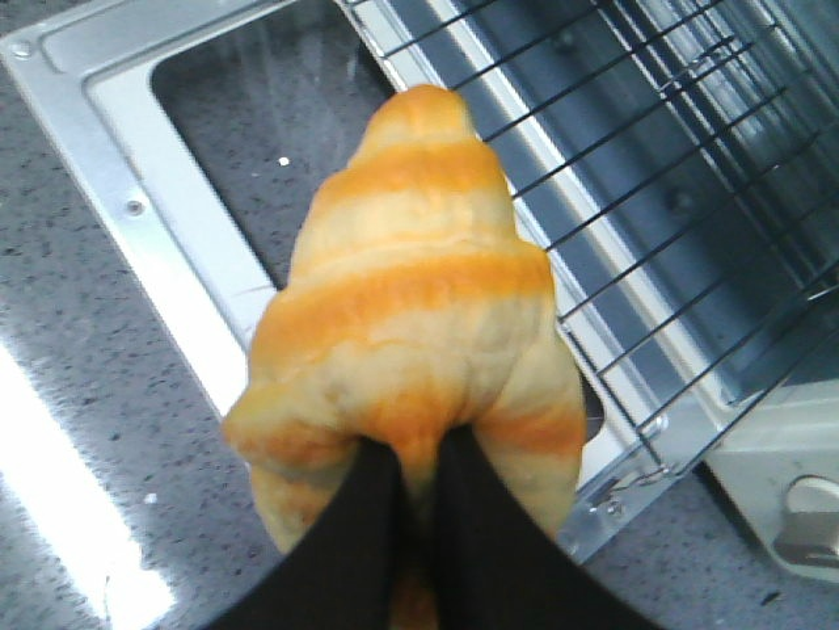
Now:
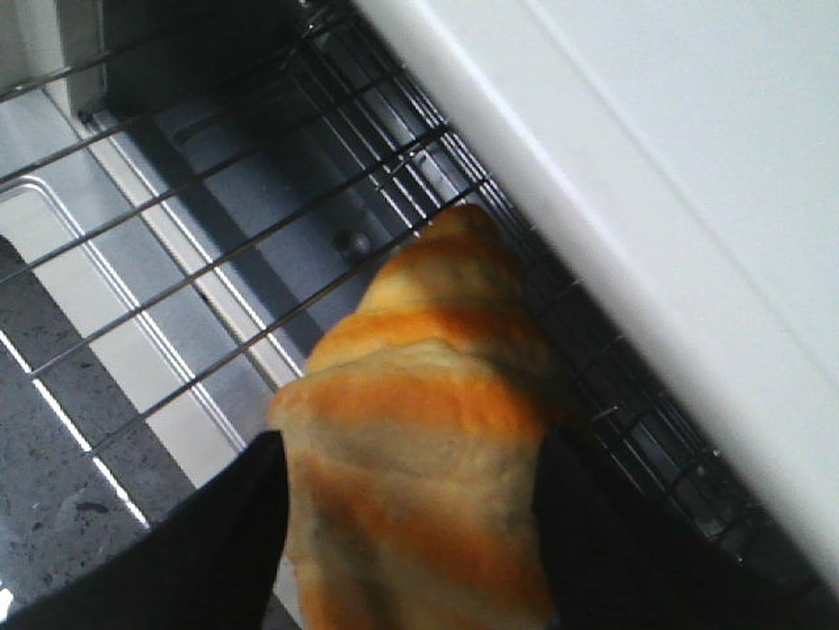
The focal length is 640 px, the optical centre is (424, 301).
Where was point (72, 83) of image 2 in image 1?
out of view
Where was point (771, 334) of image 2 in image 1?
out of view
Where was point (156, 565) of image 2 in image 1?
on the gripper
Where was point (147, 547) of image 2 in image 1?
on the gripper
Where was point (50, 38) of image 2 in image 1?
out of view
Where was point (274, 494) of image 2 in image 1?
on the gripper
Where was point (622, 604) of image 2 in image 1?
on the gripper
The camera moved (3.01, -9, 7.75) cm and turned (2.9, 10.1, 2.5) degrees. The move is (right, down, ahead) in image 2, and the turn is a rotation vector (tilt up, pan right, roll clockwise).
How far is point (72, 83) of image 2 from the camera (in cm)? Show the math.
Match in image 1: out of view, so can't triangulate
Estimated depth: about 20.4 cm
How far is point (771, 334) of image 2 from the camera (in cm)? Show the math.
Match in image 1: out of view, so can't triangulate
Estimated depth: about 7.7 cm
